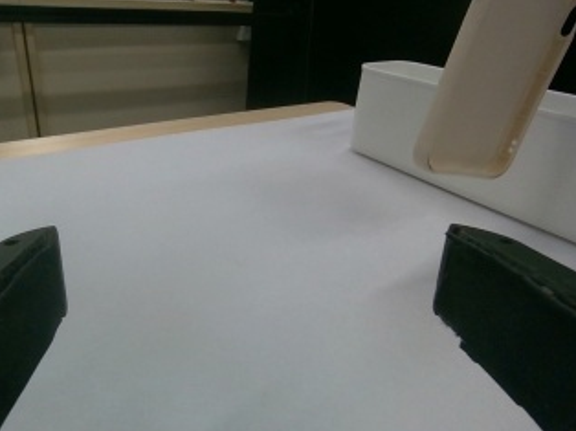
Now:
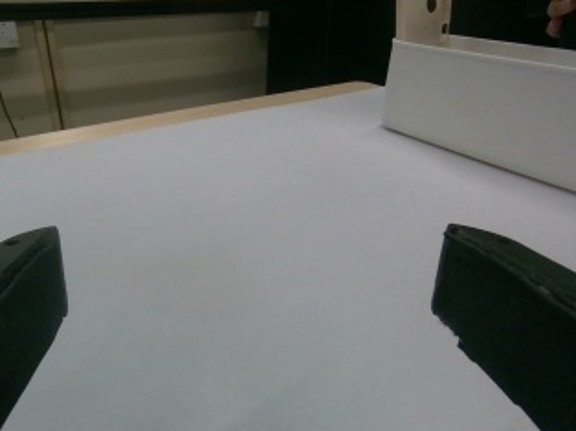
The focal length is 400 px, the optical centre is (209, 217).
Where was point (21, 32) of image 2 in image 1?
out of view
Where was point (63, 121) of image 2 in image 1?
[39, 126]
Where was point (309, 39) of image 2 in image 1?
[289, 56]
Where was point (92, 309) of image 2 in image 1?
hidden
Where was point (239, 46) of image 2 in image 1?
[221, 59]
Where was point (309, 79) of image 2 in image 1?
[288, 95]
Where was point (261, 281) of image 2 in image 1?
[214, 309]
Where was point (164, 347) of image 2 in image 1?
[105, 379]
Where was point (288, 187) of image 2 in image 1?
[252, 209]
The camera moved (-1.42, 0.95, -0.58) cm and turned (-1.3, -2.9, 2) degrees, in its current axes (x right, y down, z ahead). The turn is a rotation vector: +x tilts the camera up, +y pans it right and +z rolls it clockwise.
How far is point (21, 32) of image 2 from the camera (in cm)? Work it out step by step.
Match in image 1: out of view, so can't triangulate
Estimated depth ≈ 126.4 cm
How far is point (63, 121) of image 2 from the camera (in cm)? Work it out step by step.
Match in image 1: (39, 126)
Lens distortion: small
Corrected for the turn = (39, 126) rotated by (1.3, 2.9, -2) degrees = (58, 124)
Shift in x = 58 − 63 = -5 px, too small to triangulate
Estimated depth ≈ 147.8 cm
